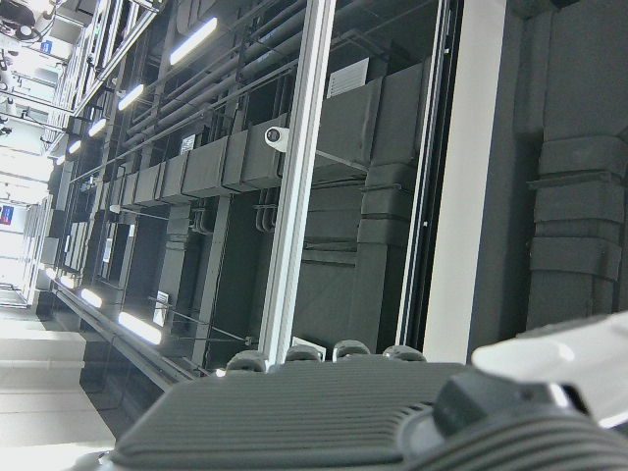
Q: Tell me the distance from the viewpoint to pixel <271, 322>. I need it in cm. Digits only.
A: 101.5
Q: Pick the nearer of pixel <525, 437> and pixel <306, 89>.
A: pixel <525, 437>
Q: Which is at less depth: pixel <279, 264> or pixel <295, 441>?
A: pixel <295, 441>
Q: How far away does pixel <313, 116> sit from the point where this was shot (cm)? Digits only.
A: 106.7
